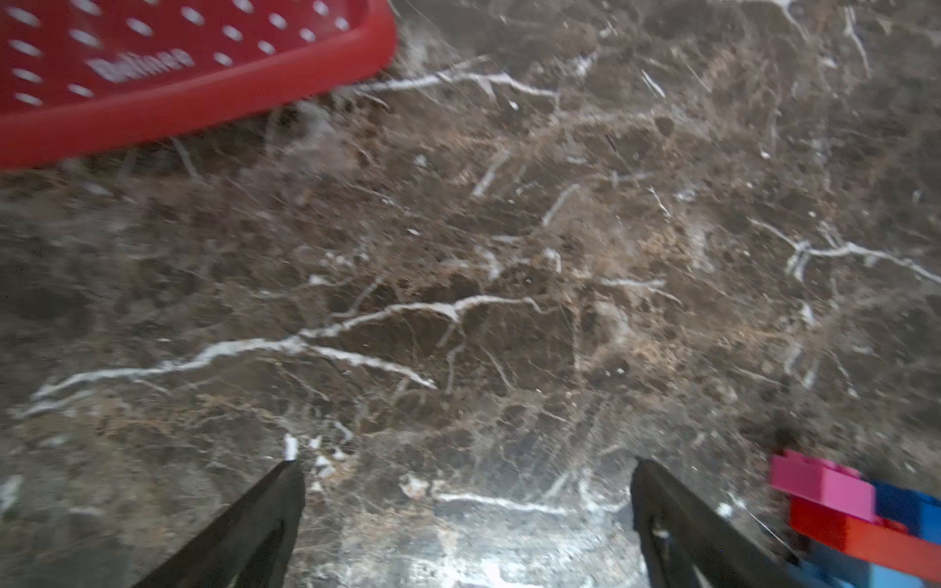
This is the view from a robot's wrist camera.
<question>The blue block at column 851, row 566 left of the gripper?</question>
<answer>No.</answer>
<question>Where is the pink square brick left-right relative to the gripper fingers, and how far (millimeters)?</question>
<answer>Right 207 millimeters.</answer>
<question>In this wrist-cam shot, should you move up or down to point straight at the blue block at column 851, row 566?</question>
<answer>Down.</answer>
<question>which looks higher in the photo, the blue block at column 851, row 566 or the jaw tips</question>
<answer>The jaw tips.</answer>
